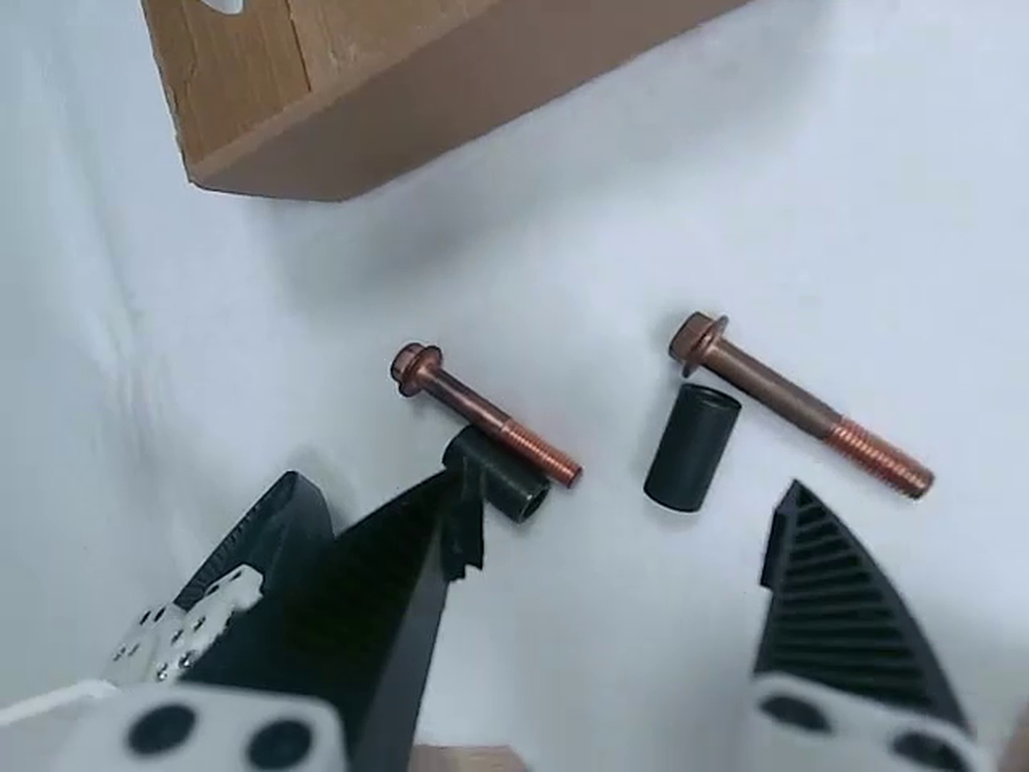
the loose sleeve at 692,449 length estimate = 3.6 cm
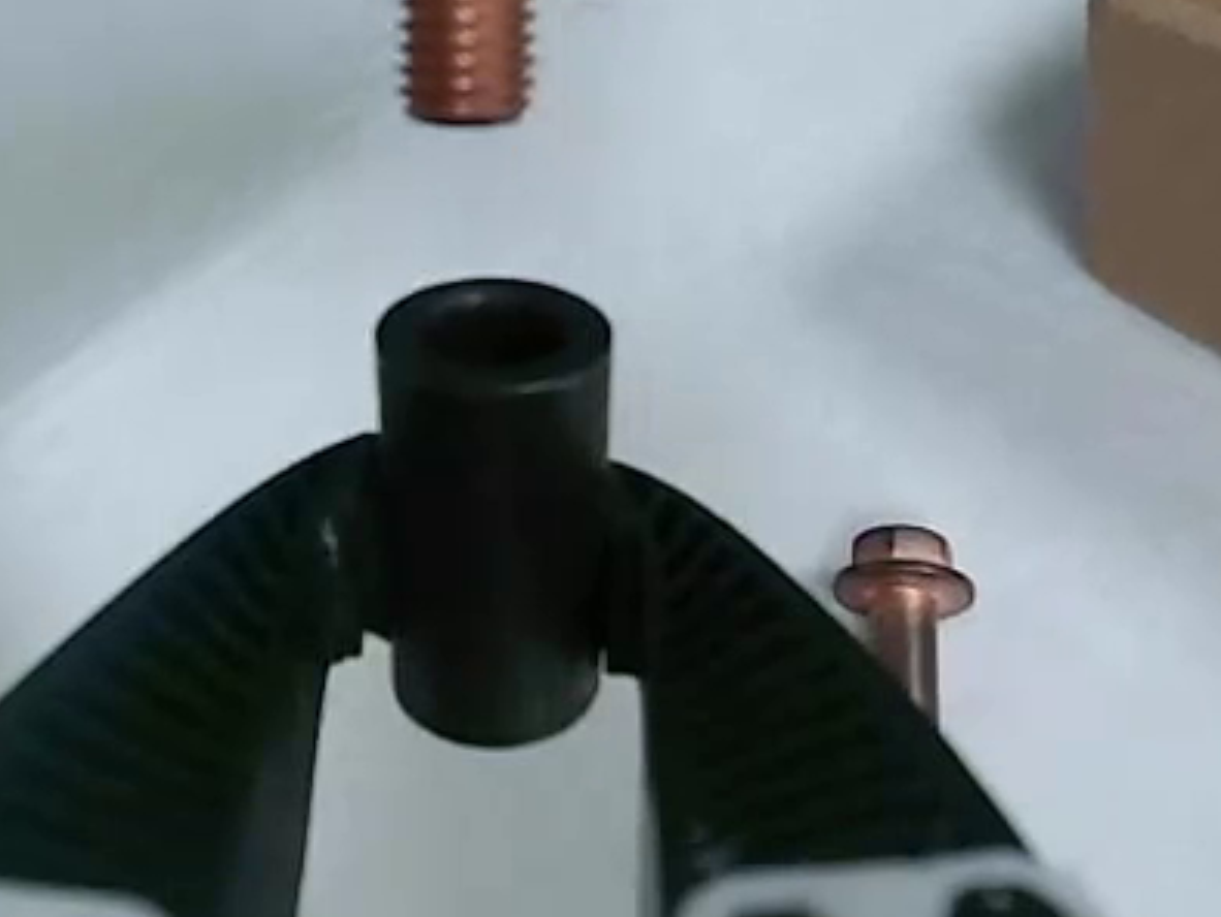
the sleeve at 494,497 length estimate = 4.4 cm
